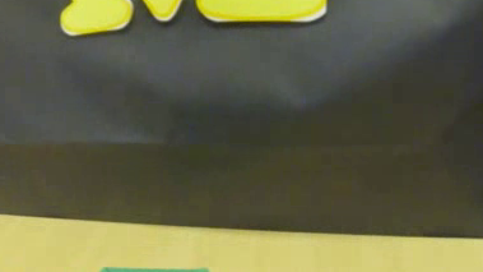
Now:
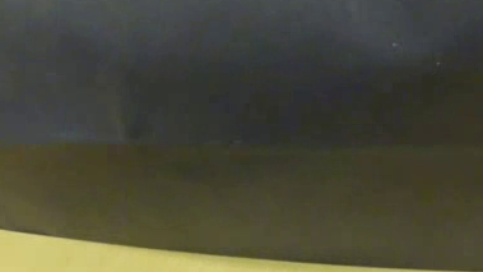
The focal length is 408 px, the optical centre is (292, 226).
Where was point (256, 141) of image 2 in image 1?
[232, 147]
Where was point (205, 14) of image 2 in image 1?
[215, 83]
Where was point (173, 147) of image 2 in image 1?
[186, 150]
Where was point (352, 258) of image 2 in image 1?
[279, 224]
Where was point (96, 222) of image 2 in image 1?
[115, 203]
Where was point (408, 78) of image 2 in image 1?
[306, 117]
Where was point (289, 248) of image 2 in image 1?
[242, 218]
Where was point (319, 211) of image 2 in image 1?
[261, 190]
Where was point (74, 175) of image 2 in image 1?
[114, 166]
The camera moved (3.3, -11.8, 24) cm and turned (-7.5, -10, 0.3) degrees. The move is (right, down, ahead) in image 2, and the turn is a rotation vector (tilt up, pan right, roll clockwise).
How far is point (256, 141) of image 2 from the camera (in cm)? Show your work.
Match in image 1: (232, 147)
Lens distortion: too large to triangulate
Depth by eye ≈ 26.1 cm
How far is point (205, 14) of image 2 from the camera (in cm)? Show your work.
Match in image 1: (215, 83)
Lens distortion: too large to triangulate
Depth by eye ≈ 19.6 cm
